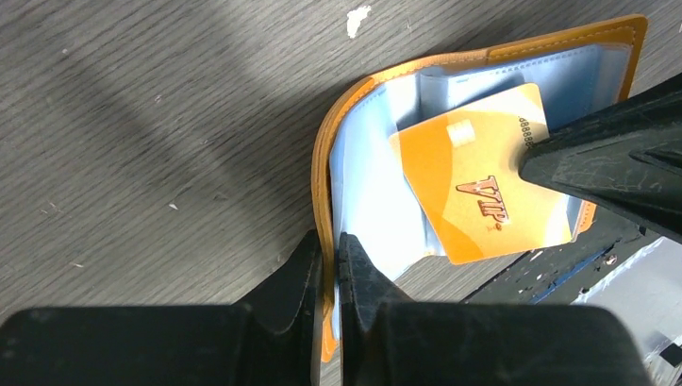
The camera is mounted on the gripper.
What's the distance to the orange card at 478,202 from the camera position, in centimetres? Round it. 17 cm.
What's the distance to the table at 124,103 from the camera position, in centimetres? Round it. 11 cm.
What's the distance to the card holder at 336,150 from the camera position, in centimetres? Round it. 13 cm.
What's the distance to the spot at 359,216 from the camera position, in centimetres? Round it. 15 cm.
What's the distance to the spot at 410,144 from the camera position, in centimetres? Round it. 15 cm.
